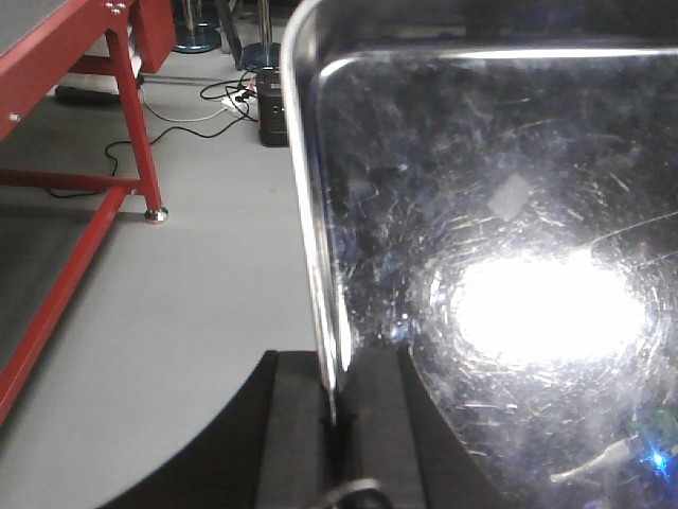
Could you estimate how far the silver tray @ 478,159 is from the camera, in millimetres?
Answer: roughly 184mm
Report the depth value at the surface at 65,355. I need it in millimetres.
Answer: roughly 1311mm
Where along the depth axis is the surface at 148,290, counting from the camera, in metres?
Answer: roughly 1.568m
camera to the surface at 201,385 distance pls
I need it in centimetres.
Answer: roughly 142.0cm
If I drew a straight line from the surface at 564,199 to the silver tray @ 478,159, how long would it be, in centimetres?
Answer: roughly 3.3cm
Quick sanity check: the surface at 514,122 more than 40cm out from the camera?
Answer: no
